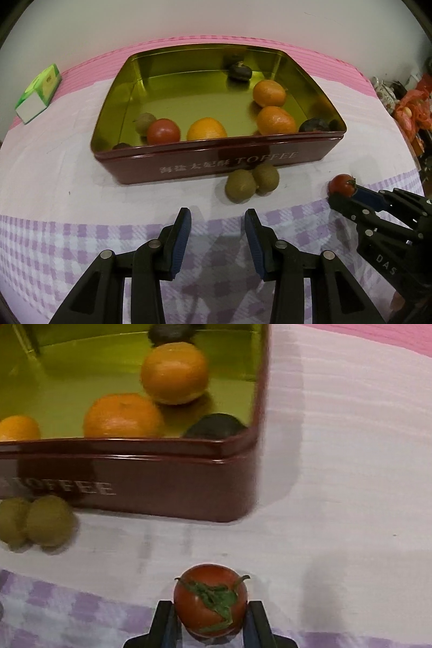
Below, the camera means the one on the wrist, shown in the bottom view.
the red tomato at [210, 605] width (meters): 0.026
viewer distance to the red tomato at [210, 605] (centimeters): 10.7
